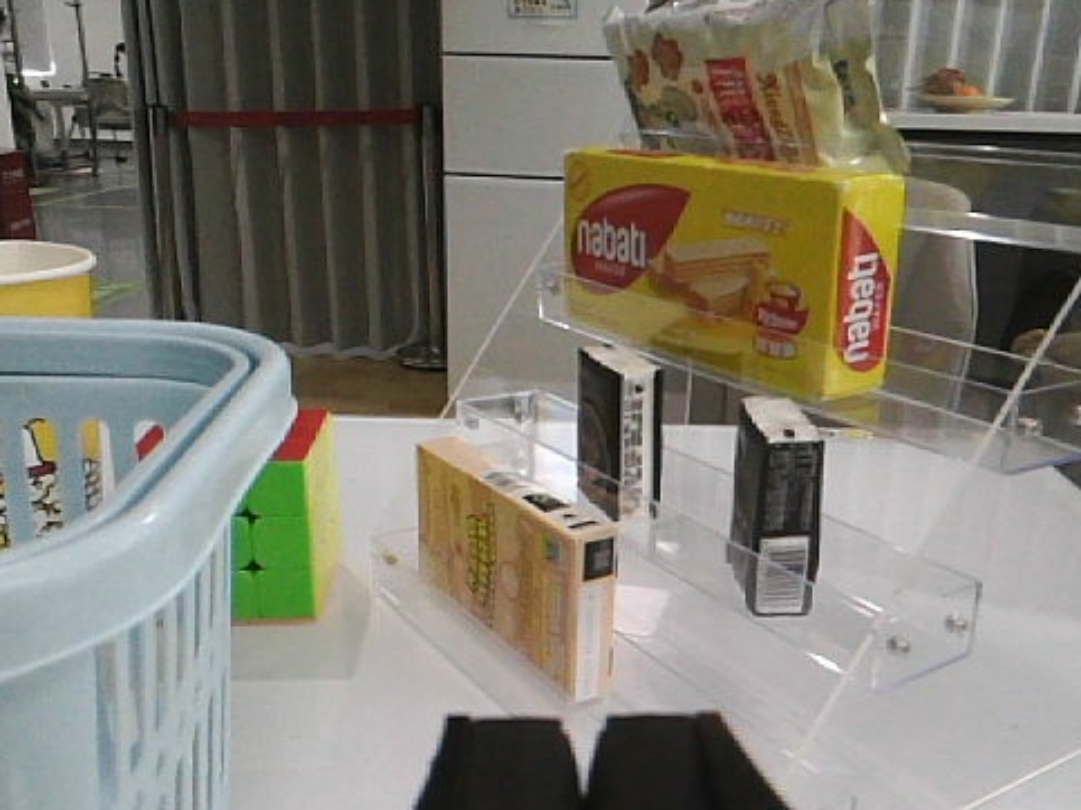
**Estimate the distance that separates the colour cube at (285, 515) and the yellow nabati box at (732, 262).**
about 25.0 cm

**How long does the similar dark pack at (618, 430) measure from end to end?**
about 7.9 cm

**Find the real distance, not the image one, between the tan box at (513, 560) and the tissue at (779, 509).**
about 14.8 cm

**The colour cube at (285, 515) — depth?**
about 55.2 cm

